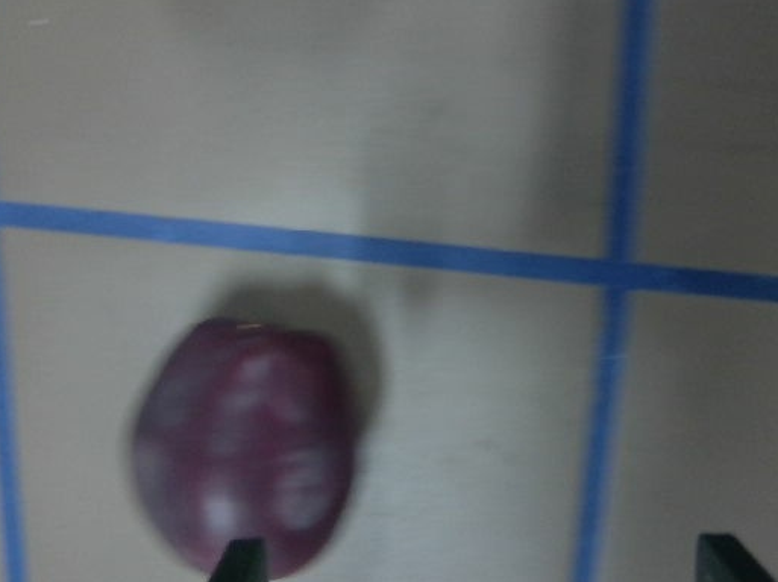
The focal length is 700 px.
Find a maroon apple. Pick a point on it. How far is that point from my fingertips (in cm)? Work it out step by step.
Where the fingertips would meet: pixel (477, 551), depth ≈ 16.0 cm
Maroon apple: pixel (244, 426), depth ≈ 23.5 cm
Ahead = object depth − fingertip depth = 23.5 − 16.0 = 7.5 cm
Right of the fingertips ≈ -7.2 cm
Down from the fingertips ≈ -1.5 cm
Straight-line distance = √(ahead² + right² + down²) = √(7.5² + (-7.2)² + (-1.5)²) = 10.5 cm
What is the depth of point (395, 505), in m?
0.287
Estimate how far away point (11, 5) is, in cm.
25.3
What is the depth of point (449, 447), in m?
0.280
